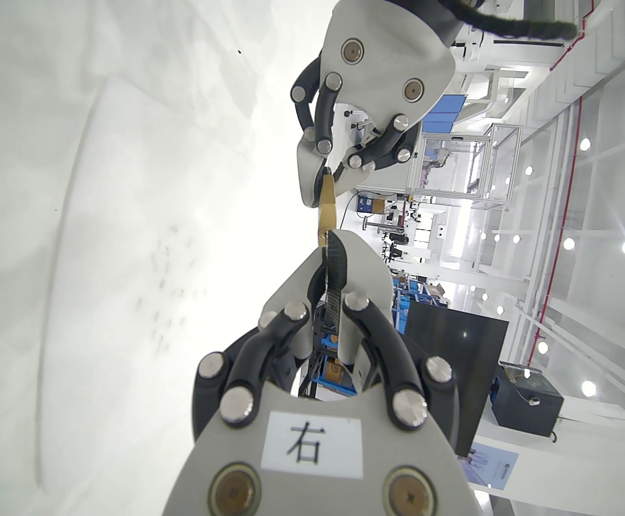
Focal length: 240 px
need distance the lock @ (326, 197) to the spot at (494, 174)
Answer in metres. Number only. 3.64
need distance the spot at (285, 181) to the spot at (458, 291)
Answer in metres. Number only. 7.17
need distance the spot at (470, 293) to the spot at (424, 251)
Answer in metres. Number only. 1.64
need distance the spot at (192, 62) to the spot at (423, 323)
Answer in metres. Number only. 2.30
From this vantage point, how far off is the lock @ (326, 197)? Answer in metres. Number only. 0.15
